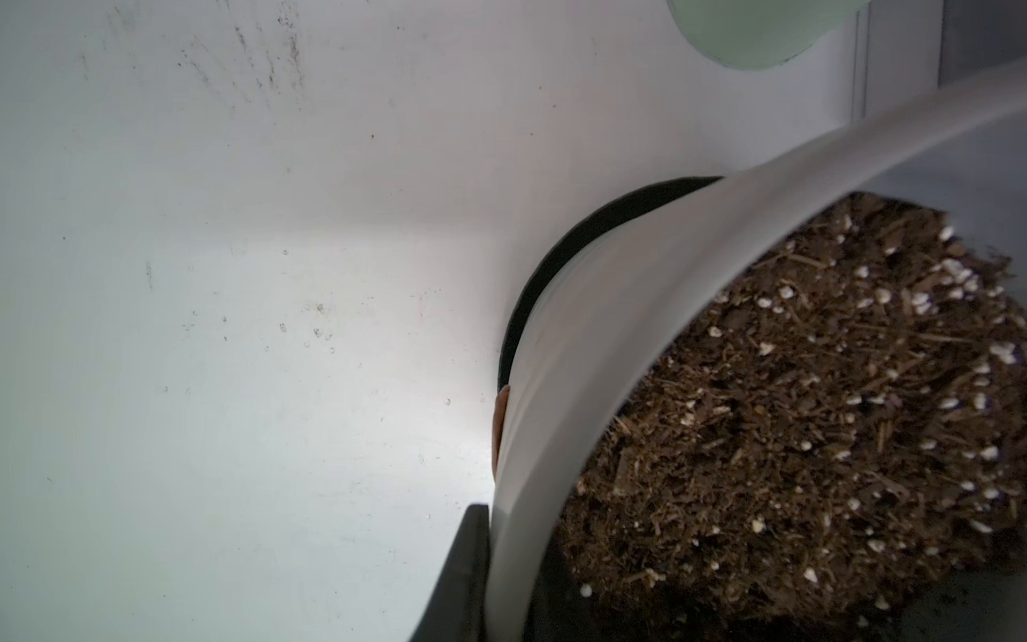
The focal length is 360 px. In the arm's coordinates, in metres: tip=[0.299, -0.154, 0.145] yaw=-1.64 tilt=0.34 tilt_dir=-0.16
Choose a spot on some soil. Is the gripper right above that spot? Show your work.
Soil: at (804, 471)
Going straight down, the gripper lands at: (508, 520)
Error right in the picture ≈ 0.119 m
Error up in the picture ≈ -0.013 m (measured in the arm's xy plane; from this camera angle, the point appears above the landing spot)
Picture right, in the arm's axes = (cos(yaw), sin(yaw)) = (cos(-1.64), sin(-1.64)) = (-0.069, -0.998)
Picture up, in the arm's axes = (-sin(yaw), cos(yaw)) = (0.998, -0.069)
Move = error right * picture right + error up * picture up = 0.119 * (-0.069, -0.998) + (-0.013) * (0.998, -0.069) = (-0.021, -0.118) m
New position = tip + move = (0.299, -0.154) + (-0.021, -0.118) = (0.278, -0.272) m
Length of the move = sqrt((-0.021)^2 + (-0.118)^2) = 0.120 m
Lined up (within 0.02 m)? 0.120 >= 0.02, so no
